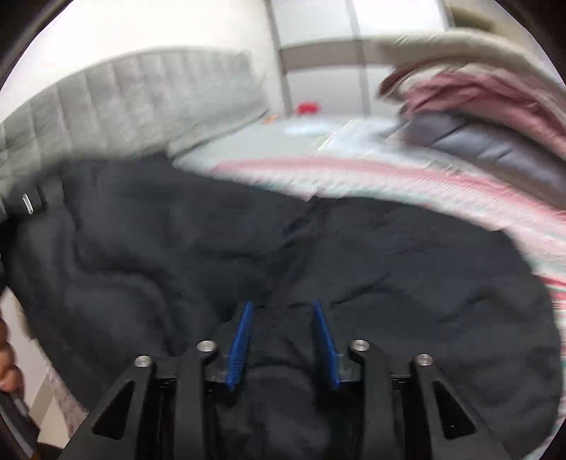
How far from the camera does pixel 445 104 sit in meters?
0.382

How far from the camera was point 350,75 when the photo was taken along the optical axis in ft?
4.634

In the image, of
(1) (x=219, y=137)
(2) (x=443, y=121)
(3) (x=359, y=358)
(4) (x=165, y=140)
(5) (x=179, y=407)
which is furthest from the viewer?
(1) (x=219, y=137)

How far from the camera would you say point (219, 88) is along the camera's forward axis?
36.40 inches

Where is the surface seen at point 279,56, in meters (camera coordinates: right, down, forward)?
(-0.025, -1.834, 1.558)

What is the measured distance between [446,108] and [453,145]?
0.357 feet

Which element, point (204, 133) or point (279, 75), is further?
point (279, 75)

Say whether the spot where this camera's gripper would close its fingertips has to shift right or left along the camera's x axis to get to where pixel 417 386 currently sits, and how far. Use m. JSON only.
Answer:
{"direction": "right", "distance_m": 0.041}

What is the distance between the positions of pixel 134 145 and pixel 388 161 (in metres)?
0.865

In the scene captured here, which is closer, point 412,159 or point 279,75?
point 412,159

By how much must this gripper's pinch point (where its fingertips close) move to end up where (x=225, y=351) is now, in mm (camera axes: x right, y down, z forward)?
(-20, 0, -62)

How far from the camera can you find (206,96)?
2.846 ft

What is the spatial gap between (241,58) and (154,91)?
2.448 ft

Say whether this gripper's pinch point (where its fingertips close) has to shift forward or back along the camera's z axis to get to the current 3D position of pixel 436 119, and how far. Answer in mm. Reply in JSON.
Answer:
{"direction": "forward", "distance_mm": 293}

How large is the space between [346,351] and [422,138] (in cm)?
65.8

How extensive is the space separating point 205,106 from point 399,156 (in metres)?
0.899

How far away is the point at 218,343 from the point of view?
0.071 m

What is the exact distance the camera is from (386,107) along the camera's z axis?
1445 mm

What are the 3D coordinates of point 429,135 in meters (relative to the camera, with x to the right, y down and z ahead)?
(0.417, -0.308, 0.459)

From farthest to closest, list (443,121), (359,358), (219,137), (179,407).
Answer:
1. (219,137)
2. (443,121)
3. (359,358)
4. (179,407)

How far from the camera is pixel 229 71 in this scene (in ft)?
3.167

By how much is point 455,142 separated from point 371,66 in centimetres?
151.0

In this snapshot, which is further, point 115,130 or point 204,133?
point 204,133

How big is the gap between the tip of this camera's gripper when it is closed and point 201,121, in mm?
1047

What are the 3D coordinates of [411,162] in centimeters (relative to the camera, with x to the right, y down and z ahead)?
(35.8, -22.7, 49.8)

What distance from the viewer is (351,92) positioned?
4.972 feet

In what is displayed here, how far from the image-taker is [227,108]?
101.0 cm
